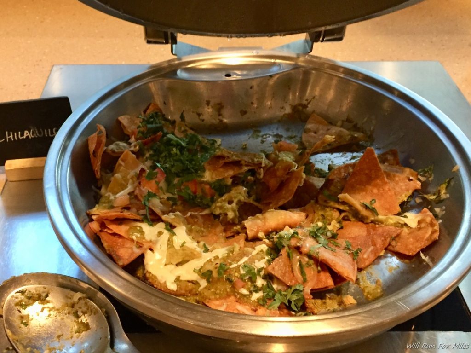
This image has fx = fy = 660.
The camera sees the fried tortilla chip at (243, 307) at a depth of 0.581 m.
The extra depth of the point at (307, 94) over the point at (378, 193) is 0.133 m.
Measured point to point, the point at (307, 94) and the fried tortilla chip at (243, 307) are 0.330 m apart.
